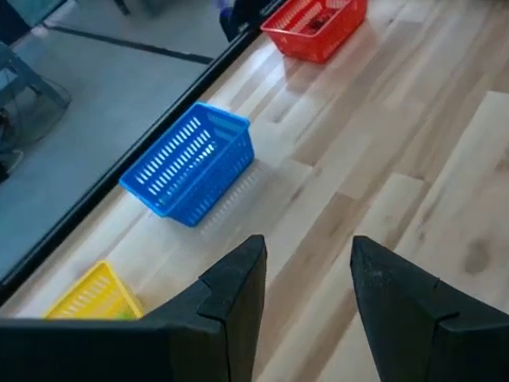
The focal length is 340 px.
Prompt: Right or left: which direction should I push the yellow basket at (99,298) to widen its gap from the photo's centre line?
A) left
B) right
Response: A

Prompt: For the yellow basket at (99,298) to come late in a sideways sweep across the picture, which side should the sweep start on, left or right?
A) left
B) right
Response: B

